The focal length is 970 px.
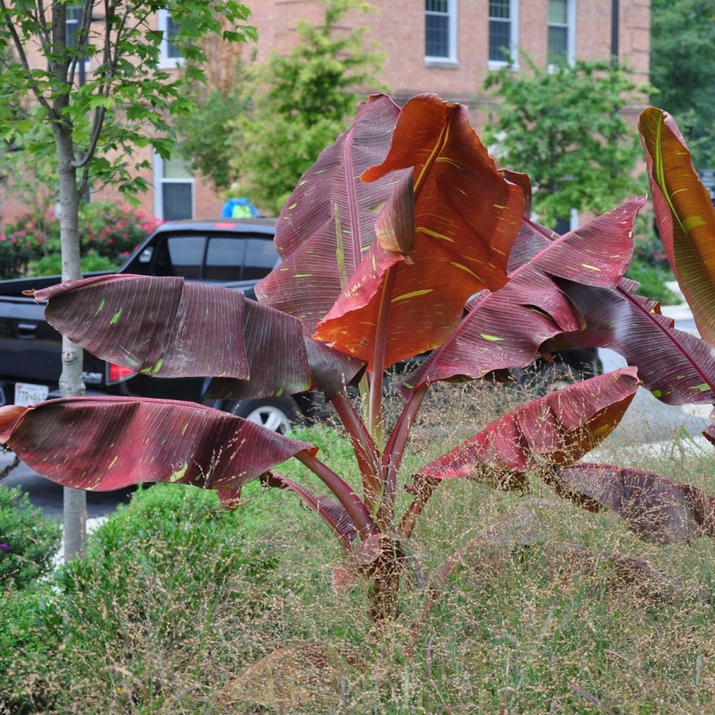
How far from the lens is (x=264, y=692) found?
123 inches

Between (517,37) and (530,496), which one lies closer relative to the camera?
(530,496)

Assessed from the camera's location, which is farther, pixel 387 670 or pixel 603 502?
pixel 603 502

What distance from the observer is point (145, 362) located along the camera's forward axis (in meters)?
3.59

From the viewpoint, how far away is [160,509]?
512cm

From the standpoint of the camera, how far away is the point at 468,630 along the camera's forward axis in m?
3.54

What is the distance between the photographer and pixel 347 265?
14.4 ft

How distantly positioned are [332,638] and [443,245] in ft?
5.26

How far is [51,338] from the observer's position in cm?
671

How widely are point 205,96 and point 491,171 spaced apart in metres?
20.6

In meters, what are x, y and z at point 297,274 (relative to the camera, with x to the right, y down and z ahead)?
(-0.28, -0.38, 4.43)

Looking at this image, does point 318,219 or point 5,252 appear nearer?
point 318,219

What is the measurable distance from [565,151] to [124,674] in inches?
686

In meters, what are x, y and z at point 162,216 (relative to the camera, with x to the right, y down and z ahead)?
(-5.02, -3.63, 25.00)

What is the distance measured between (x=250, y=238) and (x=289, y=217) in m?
3.53

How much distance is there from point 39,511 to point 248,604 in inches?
67.0

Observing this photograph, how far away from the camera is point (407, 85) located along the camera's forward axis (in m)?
23.9

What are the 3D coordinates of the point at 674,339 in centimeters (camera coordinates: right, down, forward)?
(151, -9, 463)

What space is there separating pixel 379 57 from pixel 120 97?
1617 centimetres

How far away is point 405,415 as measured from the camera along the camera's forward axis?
13.2ft

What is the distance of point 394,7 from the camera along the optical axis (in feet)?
76.9

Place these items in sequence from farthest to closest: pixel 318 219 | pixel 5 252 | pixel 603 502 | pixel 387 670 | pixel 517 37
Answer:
pixel 517 37 > pixel 5 252 > pixel 318 219 > pixel 603 502 > pixel 387 670

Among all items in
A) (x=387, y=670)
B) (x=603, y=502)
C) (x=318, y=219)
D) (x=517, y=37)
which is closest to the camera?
(x=387, y=670)
